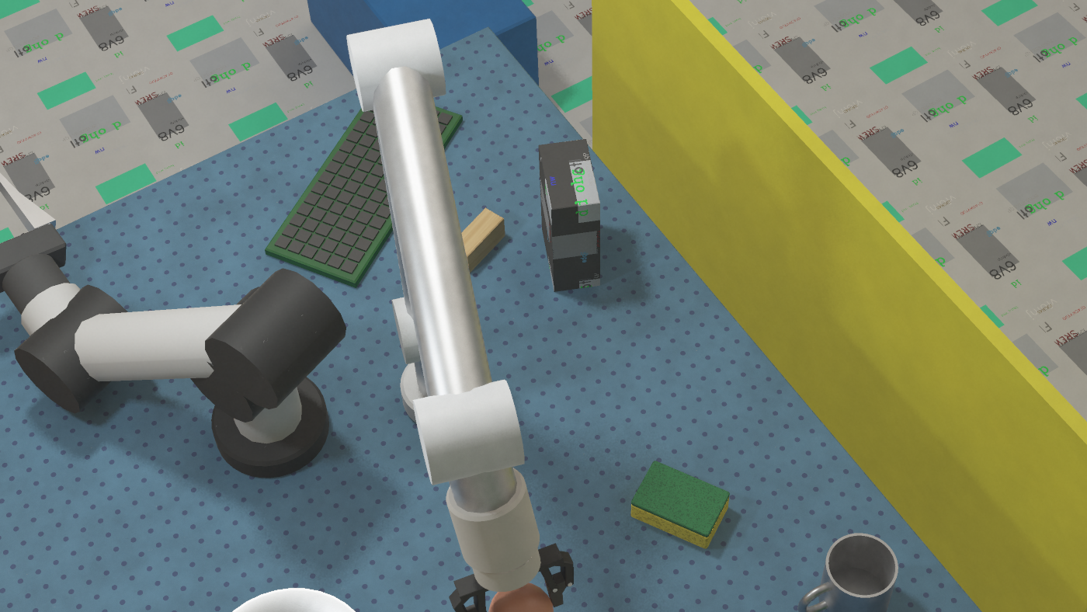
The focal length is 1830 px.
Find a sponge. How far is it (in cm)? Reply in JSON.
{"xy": [679, 504], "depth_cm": 206.2}
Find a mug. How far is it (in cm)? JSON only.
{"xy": [855, 577], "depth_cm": 203.8}
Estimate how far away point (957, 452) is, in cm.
229.1
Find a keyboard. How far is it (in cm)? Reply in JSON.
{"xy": [345, 206], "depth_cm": 234.1}
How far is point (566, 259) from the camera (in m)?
2.225
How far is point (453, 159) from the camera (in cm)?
240.4
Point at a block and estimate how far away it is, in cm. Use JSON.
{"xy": [482, 236], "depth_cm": 228.2}
